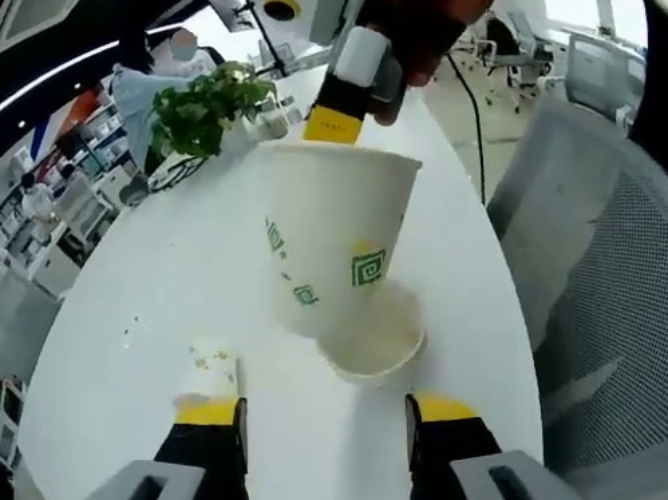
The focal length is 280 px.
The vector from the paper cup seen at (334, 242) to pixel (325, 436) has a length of 0.212 meters.
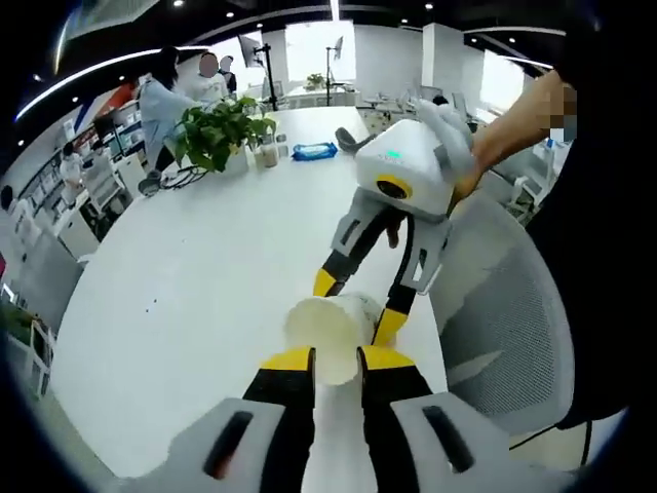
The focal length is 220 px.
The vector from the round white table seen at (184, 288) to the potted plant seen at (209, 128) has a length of 0.494 meters.
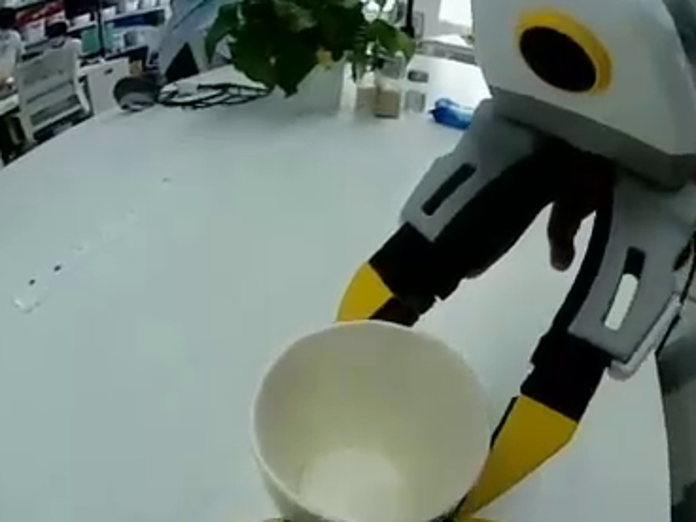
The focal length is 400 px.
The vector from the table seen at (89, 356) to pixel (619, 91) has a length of 0.353 meters.
